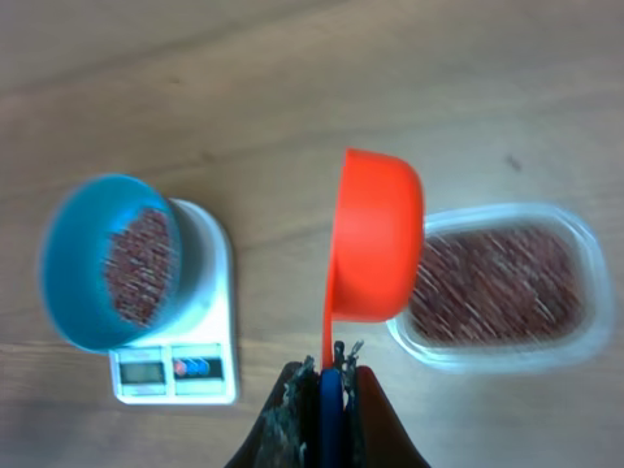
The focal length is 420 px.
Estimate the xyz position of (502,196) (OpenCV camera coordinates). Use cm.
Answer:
(17.5, -3.4, 37.5)

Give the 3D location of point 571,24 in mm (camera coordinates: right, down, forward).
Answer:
(241, -196, 372)

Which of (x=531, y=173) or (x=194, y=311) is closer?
(x=531, y=173)

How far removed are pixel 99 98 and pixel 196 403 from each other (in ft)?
1.40

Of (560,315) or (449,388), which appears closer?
(560,315)

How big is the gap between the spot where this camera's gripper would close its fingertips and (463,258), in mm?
283

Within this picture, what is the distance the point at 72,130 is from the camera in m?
0.61

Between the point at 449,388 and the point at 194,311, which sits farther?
the point at 194,311

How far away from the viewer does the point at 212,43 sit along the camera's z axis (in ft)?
1.74

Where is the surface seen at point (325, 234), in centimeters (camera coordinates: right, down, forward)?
(1.5, 0.1, 43.8)

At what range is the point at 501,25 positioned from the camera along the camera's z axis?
1.302 ft

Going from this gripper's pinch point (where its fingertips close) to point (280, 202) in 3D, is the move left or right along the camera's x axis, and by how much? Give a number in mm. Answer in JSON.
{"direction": "left", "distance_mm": 40}

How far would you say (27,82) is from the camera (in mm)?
642

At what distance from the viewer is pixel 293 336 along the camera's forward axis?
437mm

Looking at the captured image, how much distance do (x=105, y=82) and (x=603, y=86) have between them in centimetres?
59.6

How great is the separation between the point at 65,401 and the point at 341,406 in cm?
58.4

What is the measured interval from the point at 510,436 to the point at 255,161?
0.37 metres

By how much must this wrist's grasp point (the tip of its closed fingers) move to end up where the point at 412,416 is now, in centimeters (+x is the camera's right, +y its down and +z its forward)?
(8.6, 13.3, 28.6)

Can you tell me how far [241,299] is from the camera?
466 mm

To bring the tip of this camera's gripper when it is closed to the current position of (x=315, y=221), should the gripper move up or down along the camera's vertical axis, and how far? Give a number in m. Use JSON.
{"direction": "up", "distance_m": 0.047}

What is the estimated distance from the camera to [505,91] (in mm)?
387

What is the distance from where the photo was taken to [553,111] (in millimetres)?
368

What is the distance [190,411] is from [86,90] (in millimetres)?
455

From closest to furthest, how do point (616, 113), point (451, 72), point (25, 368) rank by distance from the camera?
point (616, 113) → point (451, 72) → point (25, 368)

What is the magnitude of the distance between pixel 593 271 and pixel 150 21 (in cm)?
57.9

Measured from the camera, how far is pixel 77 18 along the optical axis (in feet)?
1.87

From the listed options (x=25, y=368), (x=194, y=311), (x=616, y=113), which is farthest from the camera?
(x=25, y=368)
